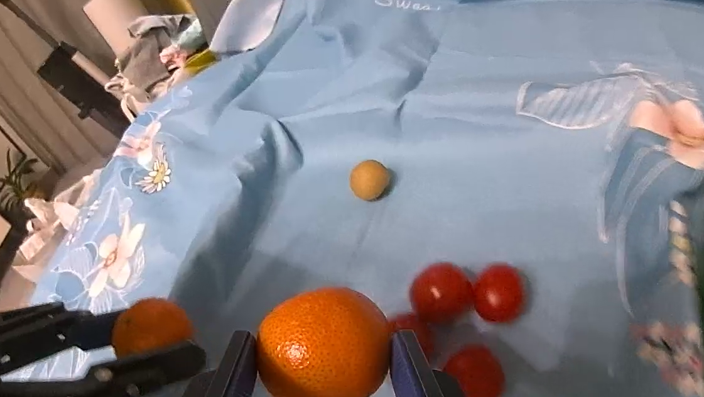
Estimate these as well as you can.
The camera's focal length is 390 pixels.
What's the distance to the larger orange near (324,343) from the camera position? (Unit: mm) A rough figure will do. Answer: ~108 mm
Planning a pinch grasp: is the pale round fruit near (370,179) narrower than the 10 mm finger gap? Answer: No
The blue floral cloth is how far from the camera? (Unit: mm) A rough figure will do. Answer: ~210 mm
